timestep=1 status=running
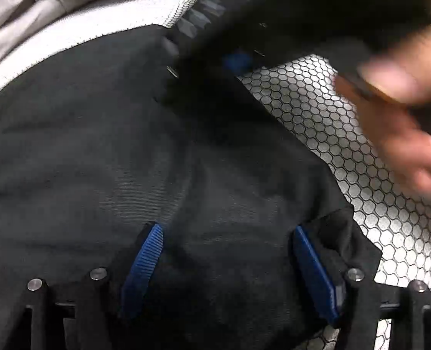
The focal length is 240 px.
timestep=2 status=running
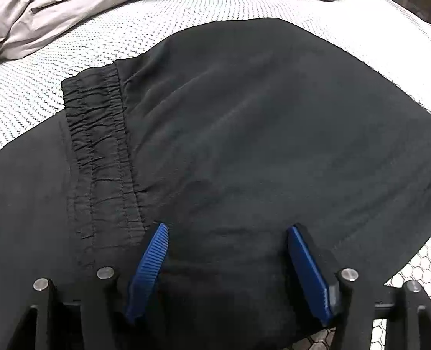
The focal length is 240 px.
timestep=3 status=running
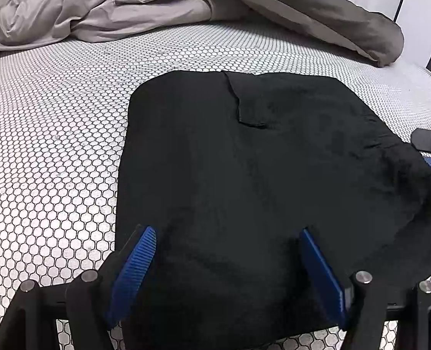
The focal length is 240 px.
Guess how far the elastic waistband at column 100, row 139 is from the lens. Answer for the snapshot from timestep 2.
0.161 m
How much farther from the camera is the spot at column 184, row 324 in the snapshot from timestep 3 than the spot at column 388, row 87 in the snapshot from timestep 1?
0.044 m
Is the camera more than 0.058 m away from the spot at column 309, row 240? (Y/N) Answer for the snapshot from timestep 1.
Y
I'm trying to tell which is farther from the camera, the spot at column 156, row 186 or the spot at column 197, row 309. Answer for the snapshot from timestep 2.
the spot at column 156, row 186
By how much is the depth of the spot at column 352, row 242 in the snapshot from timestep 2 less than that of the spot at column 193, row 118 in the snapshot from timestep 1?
0.033 m
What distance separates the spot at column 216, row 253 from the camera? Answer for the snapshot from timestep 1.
0.110 m
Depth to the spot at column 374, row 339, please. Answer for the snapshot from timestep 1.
0.039 m
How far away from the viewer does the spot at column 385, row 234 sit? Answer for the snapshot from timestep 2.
0.118 m
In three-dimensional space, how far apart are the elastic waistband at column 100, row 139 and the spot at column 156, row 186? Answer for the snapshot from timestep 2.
0.064 m
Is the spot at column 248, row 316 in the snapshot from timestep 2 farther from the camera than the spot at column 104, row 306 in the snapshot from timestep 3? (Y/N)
Y
